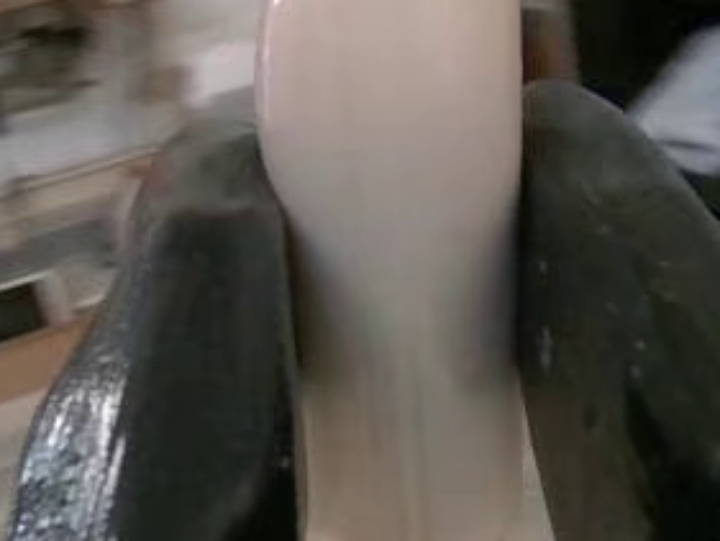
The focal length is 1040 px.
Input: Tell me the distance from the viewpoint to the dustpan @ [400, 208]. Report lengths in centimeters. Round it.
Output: Approximately 8 cm.
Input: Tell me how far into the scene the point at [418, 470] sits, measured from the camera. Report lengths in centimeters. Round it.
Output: Its depth is about 10 cm.
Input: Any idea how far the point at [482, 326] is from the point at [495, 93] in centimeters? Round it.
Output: Best guess: 2 cm.
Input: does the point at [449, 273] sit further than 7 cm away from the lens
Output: yep
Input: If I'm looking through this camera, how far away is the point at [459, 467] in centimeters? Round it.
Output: It's roughly 10 cm from the lens.
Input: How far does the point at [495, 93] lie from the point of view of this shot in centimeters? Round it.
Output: Roughly 8 cm.
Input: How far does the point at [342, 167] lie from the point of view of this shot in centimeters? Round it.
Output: Close to 8 cm.
